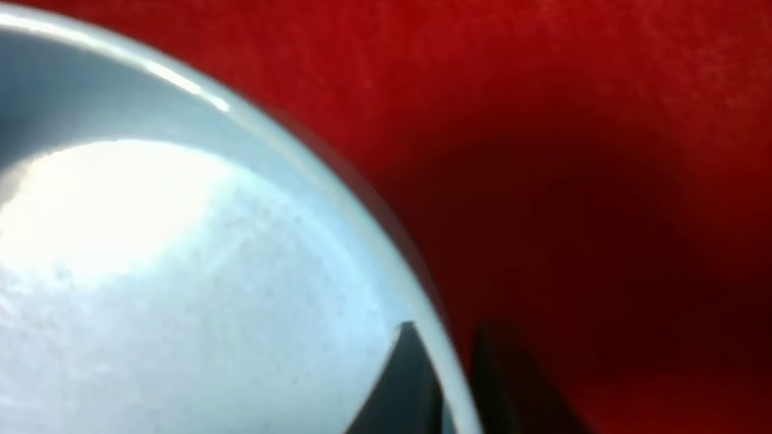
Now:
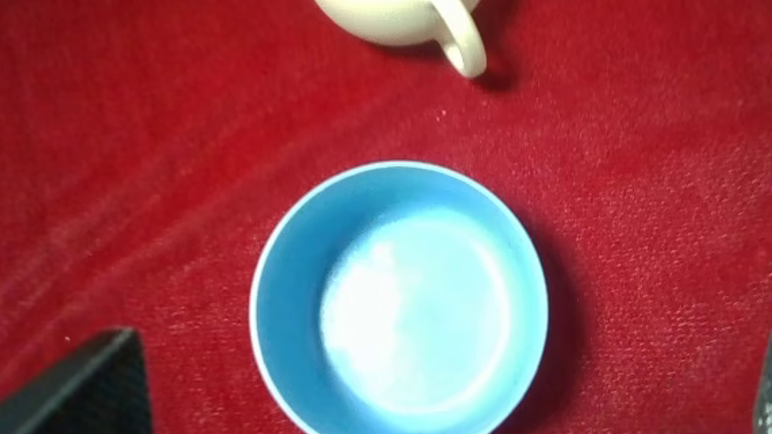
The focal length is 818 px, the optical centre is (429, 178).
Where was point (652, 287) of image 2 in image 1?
[665, 21]
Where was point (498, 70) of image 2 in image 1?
out of view
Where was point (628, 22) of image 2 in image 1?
out of view
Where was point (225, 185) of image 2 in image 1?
out of view
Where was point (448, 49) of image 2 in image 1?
out of view
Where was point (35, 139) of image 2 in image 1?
out of view
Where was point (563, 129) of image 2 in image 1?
out of view
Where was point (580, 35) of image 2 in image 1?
out of view
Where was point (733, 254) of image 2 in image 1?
out of view
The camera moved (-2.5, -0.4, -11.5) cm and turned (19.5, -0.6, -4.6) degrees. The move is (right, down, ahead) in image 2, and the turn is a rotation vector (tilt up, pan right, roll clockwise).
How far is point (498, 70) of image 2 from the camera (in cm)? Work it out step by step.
In image 1: out of view, so can't triangulate
Depth ≈ 39.0 cm
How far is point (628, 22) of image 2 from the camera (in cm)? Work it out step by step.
In image 1: out of view, so can't triangulate
Depth ≈ 39.2 cm
